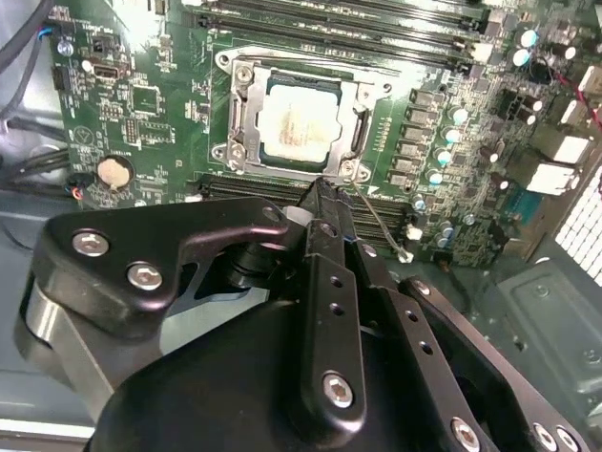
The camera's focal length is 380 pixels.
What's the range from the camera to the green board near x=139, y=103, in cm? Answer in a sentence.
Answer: The z-distance from the camera to the green board near x=139, y=103 is 22.3 cm.
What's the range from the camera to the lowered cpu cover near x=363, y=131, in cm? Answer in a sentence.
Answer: The z-distance from the camera to the lowered cpu cover near x=363, y=131 is 22.8 cm.
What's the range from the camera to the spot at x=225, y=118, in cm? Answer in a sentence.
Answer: The z-distance from the camera to the spot at x=225, y=118 is 22.7 cm.
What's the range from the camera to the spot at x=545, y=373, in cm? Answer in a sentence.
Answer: The z-distance from the camera to the spot at x=545, y=373 is 18.8 cm.
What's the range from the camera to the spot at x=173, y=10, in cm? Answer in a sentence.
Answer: The z-distance from the camera to the spot at x=173, y=10 is 19.7 cm.
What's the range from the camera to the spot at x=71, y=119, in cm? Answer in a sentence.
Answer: The z-distance from the camera to the spot at x=71, y=119 is 22.8 cm.
